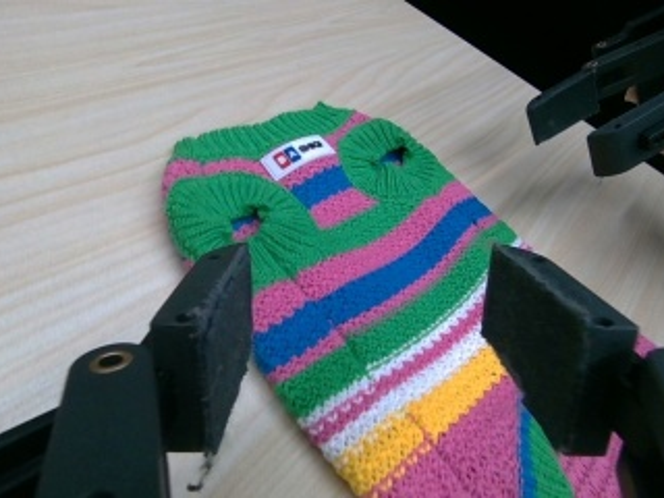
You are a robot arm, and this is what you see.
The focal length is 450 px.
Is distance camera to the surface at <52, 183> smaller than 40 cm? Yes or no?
yes

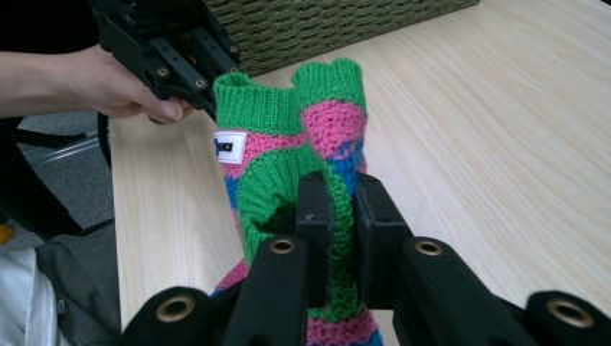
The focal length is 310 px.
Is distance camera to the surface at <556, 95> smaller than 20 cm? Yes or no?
no

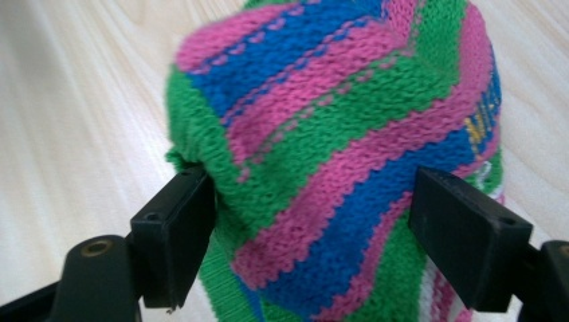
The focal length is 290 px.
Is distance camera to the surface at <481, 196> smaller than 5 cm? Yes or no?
no

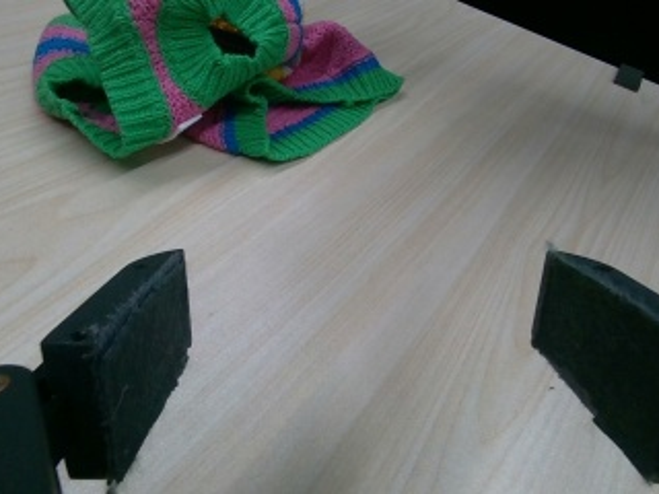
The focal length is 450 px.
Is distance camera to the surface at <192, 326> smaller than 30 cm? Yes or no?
yes

